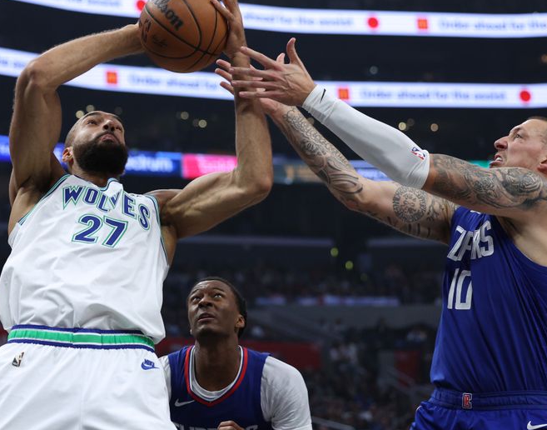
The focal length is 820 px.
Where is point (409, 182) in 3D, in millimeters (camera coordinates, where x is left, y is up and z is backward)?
(-551, 130, -3323)

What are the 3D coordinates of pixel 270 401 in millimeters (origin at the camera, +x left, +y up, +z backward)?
(18, -1018, -4472)

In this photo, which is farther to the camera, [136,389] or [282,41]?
[282,41]

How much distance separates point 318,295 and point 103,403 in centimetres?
2297

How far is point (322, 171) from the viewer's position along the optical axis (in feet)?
13.1

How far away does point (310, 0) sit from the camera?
1189 inches

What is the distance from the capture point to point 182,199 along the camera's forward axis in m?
3.79

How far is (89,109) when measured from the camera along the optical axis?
28.2 meters

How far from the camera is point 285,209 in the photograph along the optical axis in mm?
31354

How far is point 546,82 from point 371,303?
439 inches

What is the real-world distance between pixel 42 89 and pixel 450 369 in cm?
210

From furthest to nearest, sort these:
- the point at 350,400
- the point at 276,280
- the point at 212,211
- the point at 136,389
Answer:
the point at 276,280 > the point at 350,400 > the point at 212,211 > the point at 136,389

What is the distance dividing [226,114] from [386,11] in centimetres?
670

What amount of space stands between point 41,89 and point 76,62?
0.70 feet

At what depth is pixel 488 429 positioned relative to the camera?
326cm

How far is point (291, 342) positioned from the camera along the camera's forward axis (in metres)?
20.5

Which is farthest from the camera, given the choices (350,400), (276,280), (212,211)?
(276,280)

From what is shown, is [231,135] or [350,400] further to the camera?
[231,135]

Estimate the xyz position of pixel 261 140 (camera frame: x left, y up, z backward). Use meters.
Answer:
(0.05, 0.35, -3.79)

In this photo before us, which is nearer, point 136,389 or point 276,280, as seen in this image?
point 136,389

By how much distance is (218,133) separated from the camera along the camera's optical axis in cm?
3039

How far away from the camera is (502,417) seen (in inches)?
130

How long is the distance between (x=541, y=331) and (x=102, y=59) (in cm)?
224
